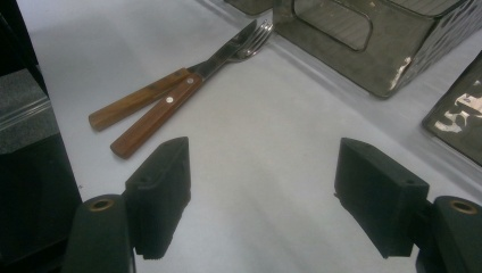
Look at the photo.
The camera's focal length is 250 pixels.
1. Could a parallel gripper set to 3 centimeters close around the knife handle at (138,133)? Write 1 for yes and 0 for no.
1
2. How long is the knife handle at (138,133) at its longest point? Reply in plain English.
It's about 10 centimeters long.
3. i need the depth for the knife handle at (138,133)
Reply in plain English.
Its depth is about 20 centimeters.
